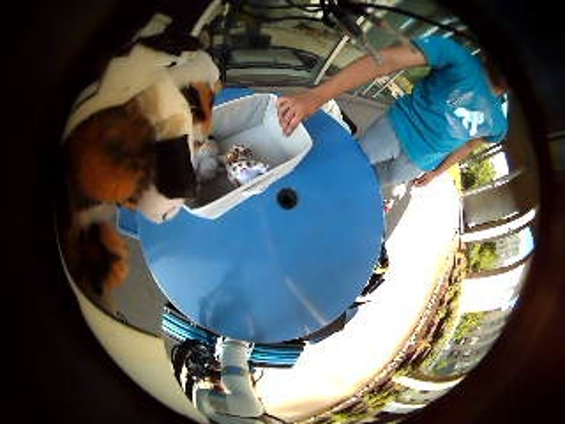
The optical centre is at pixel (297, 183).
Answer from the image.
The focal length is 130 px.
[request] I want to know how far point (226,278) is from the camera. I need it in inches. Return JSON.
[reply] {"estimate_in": 13.1}
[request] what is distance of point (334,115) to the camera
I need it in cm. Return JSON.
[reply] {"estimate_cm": 92.3}
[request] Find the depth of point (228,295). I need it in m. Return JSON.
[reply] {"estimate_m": 0.318}
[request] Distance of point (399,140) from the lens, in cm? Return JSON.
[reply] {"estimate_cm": 46.0}
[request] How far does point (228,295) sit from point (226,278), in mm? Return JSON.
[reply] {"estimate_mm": 61}
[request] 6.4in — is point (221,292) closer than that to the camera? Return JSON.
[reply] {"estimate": false}
